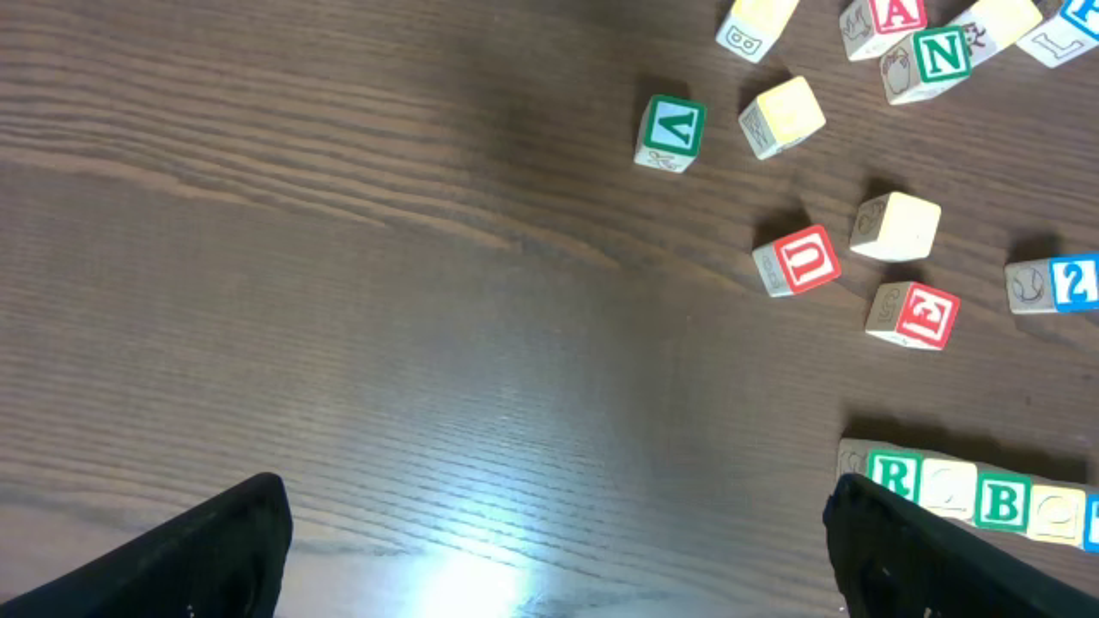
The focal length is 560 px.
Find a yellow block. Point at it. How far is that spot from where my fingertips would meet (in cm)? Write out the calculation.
Where the fingertips would meet: at (548, 507), depth ≈ 9.5 cm
Yellow block: at (787, 102), depth ≈ 30.0 cm
Forward = object depth − fingertip depth = 30.0 − 9.5 = 20.5 cm
Right of the fingertips ≈ 12.7 cm
Down from the fingertips ≈ -14.6 cm
Distance = √(forward² + right² + down²) = √(20.5² + 12.7² + (-14.6)²) = 28.2 cm
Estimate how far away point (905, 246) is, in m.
0.300
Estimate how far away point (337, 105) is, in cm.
32.5
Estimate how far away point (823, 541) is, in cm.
32.4
